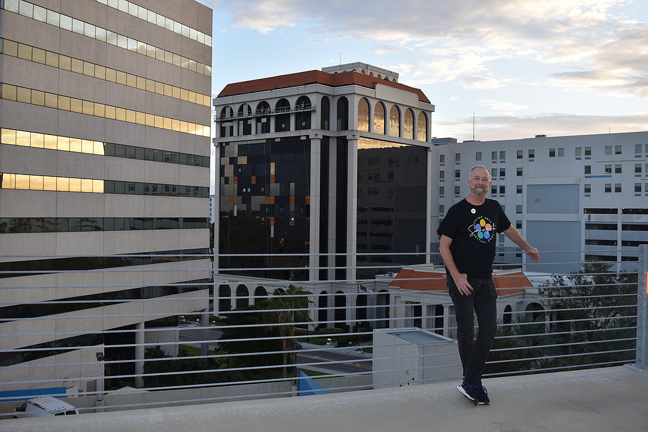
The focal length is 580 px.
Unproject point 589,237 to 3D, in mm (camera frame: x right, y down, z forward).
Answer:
(30370, 2489, 66312)

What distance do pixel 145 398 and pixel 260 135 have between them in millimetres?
39524

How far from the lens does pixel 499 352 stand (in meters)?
16.8

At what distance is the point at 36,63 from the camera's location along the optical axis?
2578cm

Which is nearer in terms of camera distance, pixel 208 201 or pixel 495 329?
pixel 495 329

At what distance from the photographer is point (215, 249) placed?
60.5 m

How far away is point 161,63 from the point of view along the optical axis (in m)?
33.2

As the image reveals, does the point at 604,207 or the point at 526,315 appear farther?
the point at 604,207

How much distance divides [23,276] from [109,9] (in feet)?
46.0

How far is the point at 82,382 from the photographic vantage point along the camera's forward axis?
28.5 metres

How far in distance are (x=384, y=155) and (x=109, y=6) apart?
32.5 metres

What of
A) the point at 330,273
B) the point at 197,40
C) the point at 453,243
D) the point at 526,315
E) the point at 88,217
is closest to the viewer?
the point at 453,243

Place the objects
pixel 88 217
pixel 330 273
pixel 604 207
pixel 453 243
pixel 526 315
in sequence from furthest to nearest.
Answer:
pixel 604 207, pixel 330 273, pixel 88 217, pixel 526 315, pixel 453 243

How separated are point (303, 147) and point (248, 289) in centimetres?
1497

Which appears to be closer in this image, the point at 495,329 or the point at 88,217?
the point at 495,329

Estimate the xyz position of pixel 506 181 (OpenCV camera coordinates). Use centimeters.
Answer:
(2241, -427, 7138)

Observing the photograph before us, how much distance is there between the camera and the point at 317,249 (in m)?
51.5

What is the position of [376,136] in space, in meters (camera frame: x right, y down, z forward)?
(4.99, -7.61, 55.56)

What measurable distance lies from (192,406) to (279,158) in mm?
52213

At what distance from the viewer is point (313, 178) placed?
53.8 meters

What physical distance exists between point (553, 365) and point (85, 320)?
74.6 feet

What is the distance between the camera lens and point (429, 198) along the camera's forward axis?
61.1m

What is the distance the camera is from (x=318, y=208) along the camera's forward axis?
54031 mm
